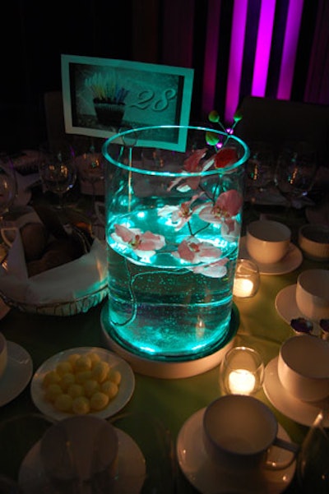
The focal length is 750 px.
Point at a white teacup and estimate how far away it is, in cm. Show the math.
Pixel: (243, 438)
Edge pixels: (213, 401), (275, 469)
Span in the image = √((275 − 213)² + (469 − 401)²) = 92 px
Real span ≈ 10.2 cm
Distance from the camera = focal length × real span ÷ span in the image = 750 × 10.2 ÷ 92 = 83.2 cm
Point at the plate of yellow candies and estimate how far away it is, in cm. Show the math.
Pixel: (82, 383)
Edge pixels: (30, 390), (134, 377)
Span in the image = √((134 − 30)² + (390 − 377)²) = 105 px
Real span ≈ 12.6 cm
Distance from the camera = focal length × real span ÷ span in the image = 750 × 12.6 ÷ 105 = 90.0 cm
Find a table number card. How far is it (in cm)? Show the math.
Pixel: (126, 98)
Edge pixels: (63, 90), (188, 108)
Span in the image = √((188 − 63)² + (108 − 90)²) = 126 px
Real span ≈ 17.7 cm
Distance from the camera = focal length × real span ÷ span in the image = 750 × 17.7 ÷ 126 = 105.4 cm
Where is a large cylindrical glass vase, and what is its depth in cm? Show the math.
Pixel: (173, 239)
Edge pixels: (166, 361), (178, 126)
Span in the image = √((178 − 166)² + (361 − 126)²) = 235 px
Real span ≈ 30.2 cm
Distance from the camera = focal length × real span ÷ span in the image = 750 × 30.2 ÷ 235 = 96.4 cm
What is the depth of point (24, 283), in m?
0.98
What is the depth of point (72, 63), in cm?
104.6
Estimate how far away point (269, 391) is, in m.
0.93
